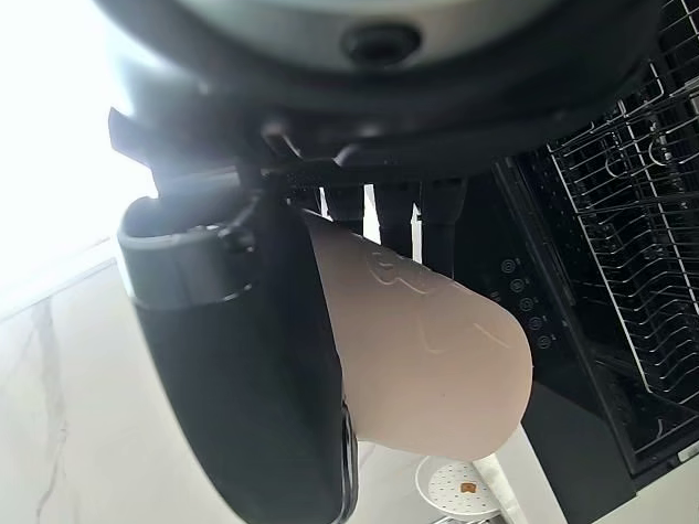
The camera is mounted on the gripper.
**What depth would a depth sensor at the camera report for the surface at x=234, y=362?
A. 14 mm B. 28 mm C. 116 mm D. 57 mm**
D

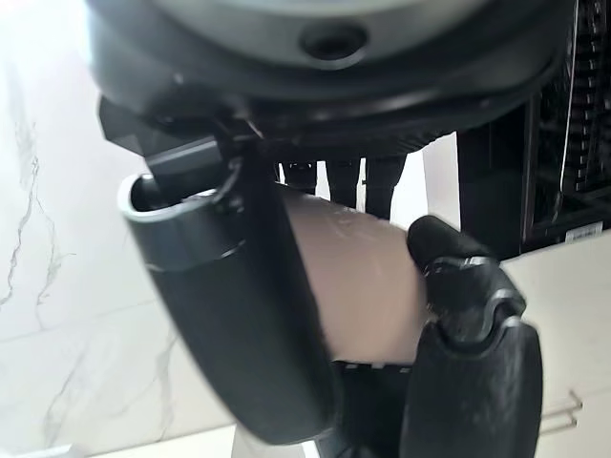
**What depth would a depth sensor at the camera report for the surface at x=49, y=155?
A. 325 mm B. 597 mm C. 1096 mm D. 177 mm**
B

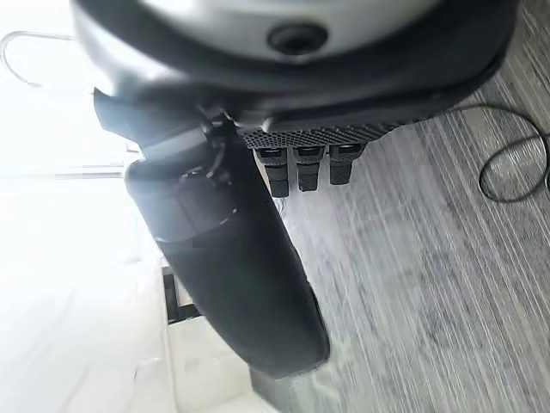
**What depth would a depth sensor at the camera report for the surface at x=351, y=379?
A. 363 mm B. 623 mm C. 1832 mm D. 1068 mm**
D

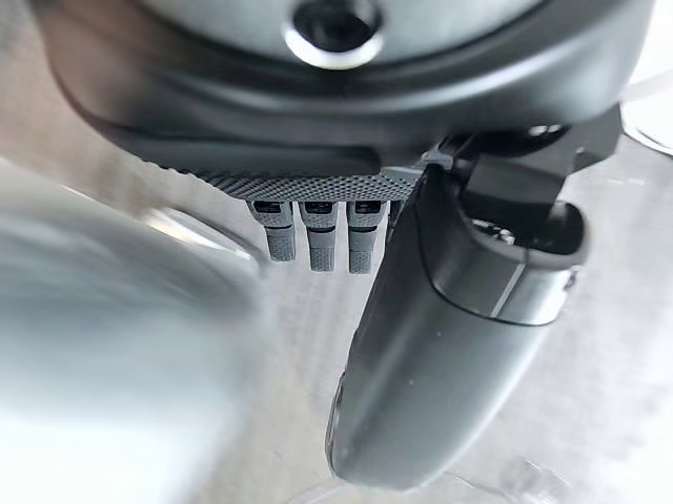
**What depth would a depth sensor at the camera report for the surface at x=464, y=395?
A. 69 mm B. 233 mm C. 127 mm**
A

